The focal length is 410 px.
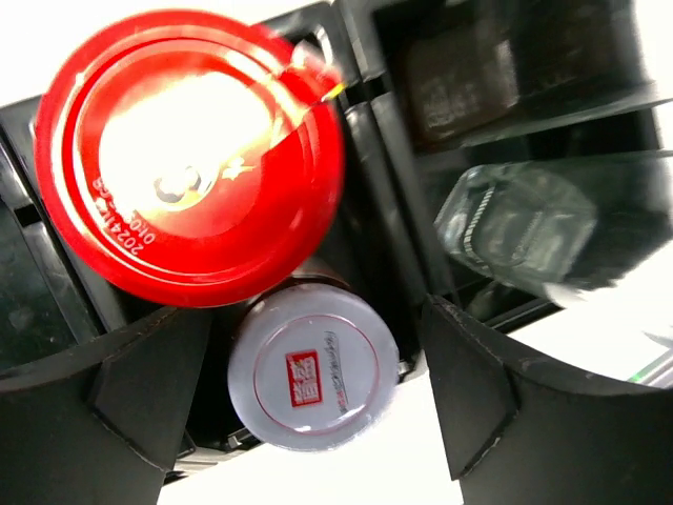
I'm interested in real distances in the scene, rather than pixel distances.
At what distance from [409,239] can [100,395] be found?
0.119 meters

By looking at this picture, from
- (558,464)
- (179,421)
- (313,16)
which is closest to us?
(558,464)

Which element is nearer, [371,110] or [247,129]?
[247,129]

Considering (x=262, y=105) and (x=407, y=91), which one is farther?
(x=407, y=91)

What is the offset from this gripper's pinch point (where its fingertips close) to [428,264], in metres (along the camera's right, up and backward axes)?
(0.045, 0.013, -0.016)

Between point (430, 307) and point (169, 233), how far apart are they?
0.277ft

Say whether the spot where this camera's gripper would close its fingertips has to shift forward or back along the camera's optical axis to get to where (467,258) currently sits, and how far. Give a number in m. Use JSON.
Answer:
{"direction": "forward", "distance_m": 0.065}

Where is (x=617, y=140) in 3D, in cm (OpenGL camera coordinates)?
(13.8, 5.5, -19.5)

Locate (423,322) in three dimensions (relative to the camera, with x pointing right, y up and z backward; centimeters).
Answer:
(3.4, -2.4, -14.8)

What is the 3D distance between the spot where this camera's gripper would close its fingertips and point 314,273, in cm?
1.3

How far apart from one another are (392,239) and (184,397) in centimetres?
9.3

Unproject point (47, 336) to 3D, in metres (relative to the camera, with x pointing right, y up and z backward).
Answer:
(-0.152, -0.043, -0.221)

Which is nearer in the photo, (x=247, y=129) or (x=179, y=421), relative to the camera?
(x=247, y=129)

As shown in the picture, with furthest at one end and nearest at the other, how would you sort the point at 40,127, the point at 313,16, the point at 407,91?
the point at 407,91 > the point at 313,16 > the point at 40,127

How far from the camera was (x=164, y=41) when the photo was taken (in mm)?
85

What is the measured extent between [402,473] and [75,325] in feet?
0.727

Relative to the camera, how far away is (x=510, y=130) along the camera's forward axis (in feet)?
0.476

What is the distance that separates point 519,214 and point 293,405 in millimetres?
127

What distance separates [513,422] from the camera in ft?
0.246

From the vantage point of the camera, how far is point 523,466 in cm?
7.2

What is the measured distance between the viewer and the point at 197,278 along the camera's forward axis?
94 millimetres

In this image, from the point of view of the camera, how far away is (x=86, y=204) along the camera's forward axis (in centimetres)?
8.7

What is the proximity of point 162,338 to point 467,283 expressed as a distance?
0.622 ft

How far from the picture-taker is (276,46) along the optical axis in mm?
88

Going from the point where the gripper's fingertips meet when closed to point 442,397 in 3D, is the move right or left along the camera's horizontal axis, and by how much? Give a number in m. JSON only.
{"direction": "right", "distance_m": 0.039}

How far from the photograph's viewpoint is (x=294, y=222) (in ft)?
0.313

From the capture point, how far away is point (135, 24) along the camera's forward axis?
84mm
